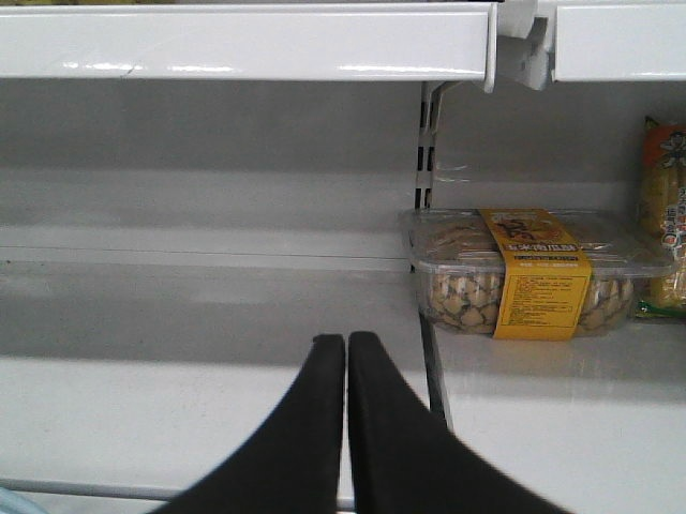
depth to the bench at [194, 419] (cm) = 41
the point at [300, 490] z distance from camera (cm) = 6
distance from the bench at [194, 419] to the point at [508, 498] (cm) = 39
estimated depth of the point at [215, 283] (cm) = 63
